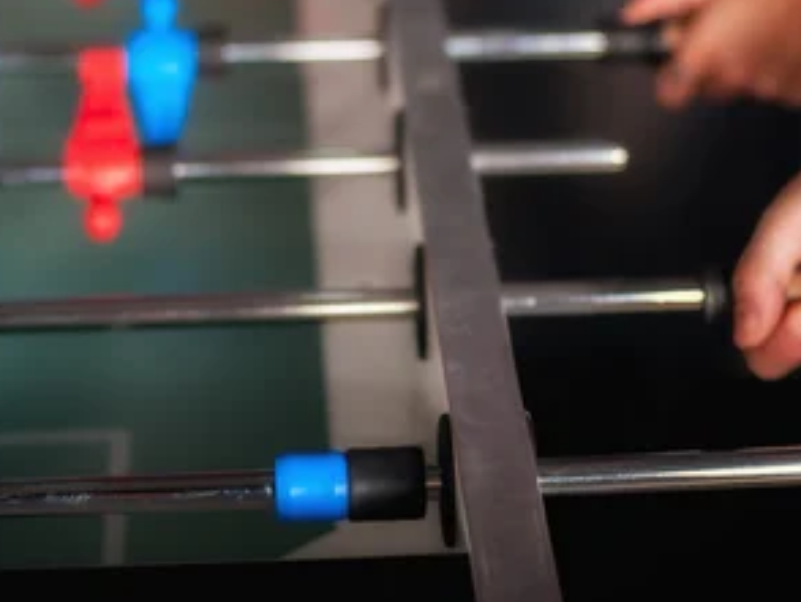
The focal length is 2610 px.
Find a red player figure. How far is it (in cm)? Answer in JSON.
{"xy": [104, 143], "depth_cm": 135.8}
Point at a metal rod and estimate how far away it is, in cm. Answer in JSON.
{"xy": [205, 172], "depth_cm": 137.2}
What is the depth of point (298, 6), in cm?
167.3
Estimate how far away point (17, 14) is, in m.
1.685
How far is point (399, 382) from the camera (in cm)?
130.5
